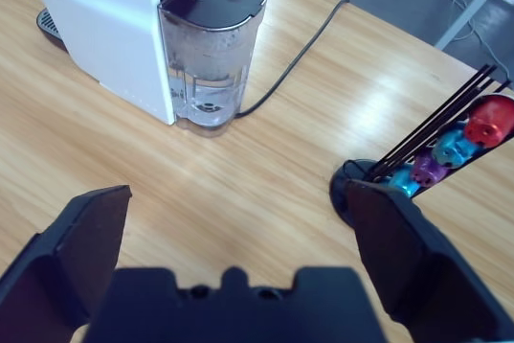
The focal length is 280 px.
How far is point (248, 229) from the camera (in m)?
0.353
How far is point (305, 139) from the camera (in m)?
0.412
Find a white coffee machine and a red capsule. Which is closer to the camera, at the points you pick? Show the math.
White coffee machine: at (163, 30), depth: about 26.1 cm
Red capsule: at (497, 115), depth: about 19.0 cm
Depths: 19.0 < 26.1
Answer: red capsule
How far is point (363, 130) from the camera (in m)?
0.429
